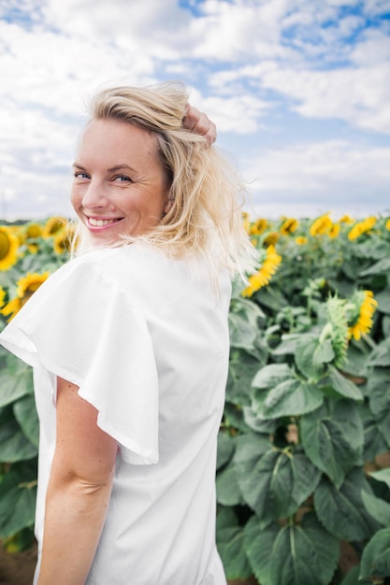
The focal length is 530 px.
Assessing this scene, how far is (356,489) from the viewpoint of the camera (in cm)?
234

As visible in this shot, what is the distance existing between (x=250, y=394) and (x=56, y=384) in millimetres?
1888

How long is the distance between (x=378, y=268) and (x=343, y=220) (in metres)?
2.33

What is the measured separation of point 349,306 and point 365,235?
3804 mm

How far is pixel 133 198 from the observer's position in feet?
3.78

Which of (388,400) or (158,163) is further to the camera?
(388,400)

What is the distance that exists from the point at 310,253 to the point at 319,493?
2.99 metres

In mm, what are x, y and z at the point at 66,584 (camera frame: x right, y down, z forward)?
(-246, 562, 1021)

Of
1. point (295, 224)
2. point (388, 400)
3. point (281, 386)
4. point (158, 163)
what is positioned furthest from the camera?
point (295, 224)

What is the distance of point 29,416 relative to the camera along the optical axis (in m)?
2.27

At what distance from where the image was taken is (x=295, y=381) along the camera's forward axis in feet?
7.43

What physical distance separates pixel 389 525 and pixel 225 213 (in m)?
1.24

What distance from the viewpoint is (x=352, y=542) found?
2535mm

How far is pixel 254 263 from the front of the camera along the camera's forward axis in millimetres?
1482

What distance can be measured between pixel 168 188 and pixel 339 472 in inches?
61.4

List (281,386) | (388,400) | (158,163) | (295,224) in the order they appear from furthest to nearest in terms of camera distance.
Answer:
(295,224), (388,400), (281,386), (158,163)

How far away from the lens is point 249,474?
227 centimetres

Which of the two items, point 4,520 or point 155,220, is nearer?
point 155,220

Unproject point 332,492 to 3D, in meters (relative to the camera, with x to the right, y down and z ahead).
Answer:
(0.61, 0.88, 2.35)

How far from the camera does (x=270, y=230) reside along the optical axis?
5023 mm

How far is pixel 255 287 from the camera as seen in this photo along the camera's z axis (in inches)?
132

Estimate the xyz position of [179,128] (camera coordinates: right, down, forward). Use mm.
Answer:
(-36, -376, 1216)
